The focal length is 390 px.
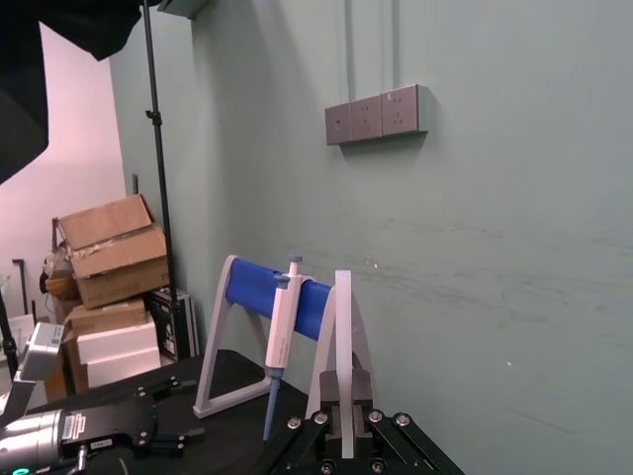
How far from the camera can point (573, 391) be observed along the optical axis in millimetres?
623

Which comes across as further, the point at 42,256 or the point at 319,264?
the point at 42,256

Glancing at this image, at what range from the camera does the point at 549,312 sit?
634 millimetres

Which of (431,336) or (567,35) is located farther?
(431,336)

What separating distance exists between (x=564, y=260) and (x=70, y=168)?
2.575 m

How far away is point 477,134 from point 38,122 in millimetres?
1185

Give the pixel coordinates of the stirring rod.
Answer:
(343, 337)

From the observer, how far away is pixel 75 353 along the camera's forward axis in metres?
1.676

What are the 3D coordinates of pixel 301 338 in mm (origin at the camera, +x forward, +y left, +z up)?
(1163, 58, -284)

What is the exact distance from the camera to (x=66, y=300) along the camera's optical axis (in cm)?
198.7

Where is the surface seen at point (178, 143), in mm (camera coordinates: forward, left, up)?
(1680, 614, 432)

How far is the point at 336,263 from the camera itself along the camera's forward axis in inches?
39.77

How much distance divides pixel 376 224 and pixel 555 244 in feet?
1.223

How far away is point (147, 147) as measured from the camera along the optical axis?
6.712 ft

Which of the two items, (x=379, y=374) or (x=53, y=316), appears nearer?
(x=379, y=374)

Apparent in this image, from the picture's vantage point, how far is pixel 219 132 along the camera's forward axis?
1395 millimetres

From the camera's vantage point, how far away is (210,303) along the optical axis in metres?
1.657

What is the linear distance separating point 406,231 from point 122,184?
2223mm
